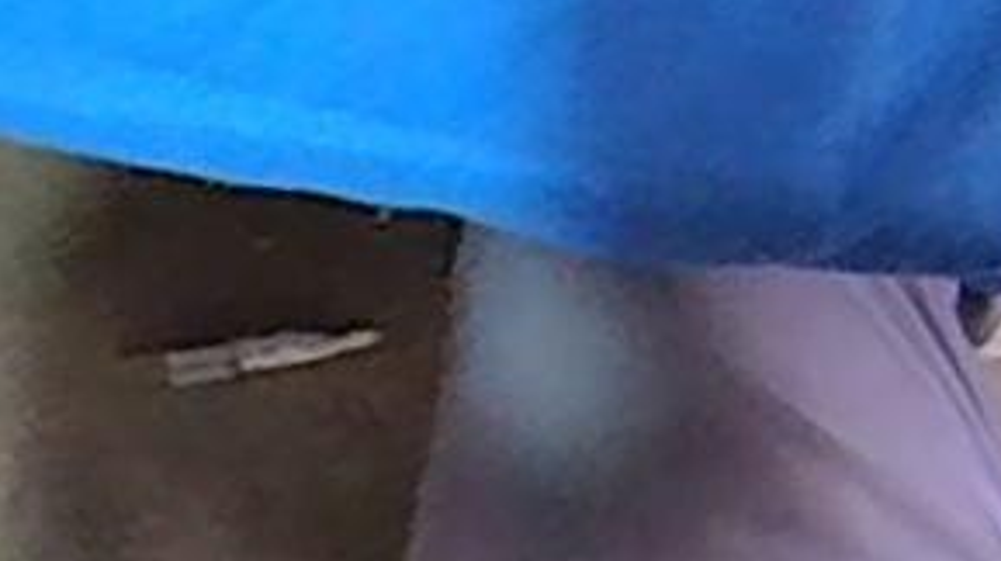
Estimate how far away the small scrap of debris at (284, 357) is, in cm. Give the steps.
Edge pixels: (162, 372), (384, 335)
Physical span ≈ 11.4 cm
Span in pixels = √((384 - 162)² + (372 - 335)²) = 225 px
Focal length ≈ 2050 px
Depth = focal length × physical span / span in pixels = 2050 × 11.4 / 225 = 103.9 cm
